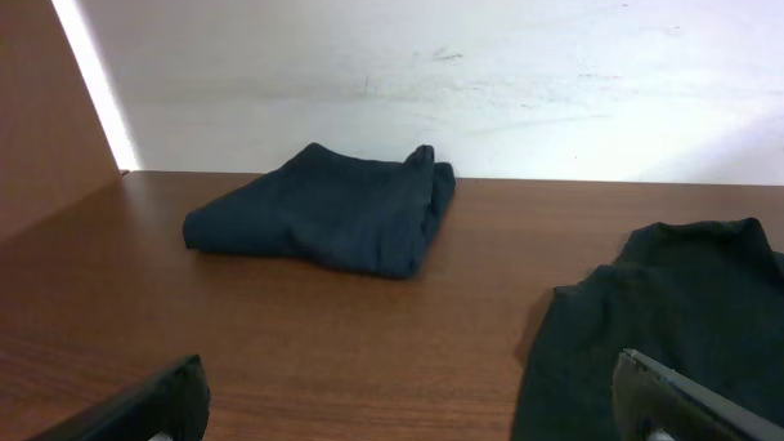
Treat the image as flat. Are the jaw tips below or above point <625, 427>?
above
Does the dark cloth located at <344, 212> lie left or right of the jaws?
left
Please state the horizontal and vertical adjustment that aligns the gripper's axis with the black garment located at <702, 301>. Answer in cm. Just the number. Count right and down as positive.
[25.5, 14.7]
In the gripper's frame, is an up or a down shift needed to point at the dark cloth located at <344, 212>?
down
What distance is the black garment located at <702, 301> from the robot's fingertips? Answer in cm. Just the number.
37.2
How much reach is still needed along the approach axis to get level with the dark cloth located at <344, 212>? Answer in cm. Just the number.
36.2
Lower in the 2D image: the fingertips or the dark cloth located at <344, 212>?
the fingertips
